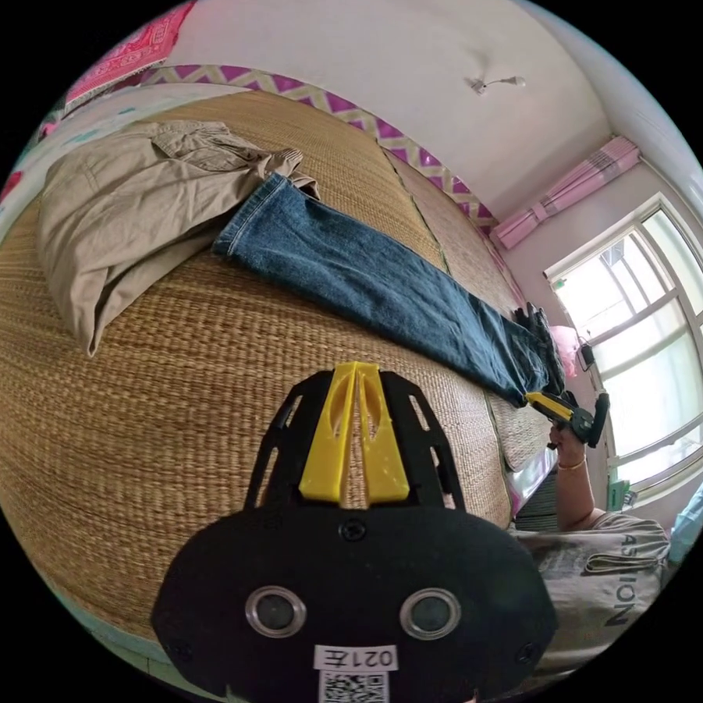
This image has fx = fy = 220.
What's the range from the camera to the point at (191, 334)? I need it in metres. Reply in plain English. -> Looking through the camera, the point at (191, 334) is about 0.217 metres away.
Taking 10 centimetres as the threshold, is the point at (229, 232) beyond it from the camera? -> yes
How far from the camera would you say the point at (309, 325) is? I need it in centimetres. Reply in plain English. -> The point at (309, 325) sits 31.5 centimetres from the camera.
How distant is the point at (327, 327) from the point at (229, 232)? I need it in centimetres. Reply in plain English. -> The Euclidean distance from the point at (229, 232) to the point at (327, 327) measures 19.5 centimetres.
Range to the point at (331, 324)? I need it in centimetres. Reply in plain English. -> The z-distance from the camera to the point at (331, 324) is 33.7 centimetres.
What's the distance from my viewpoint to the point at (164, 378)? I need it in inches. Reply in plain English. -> The range from the camera to the point at (164, 378) is 7.2 inches.
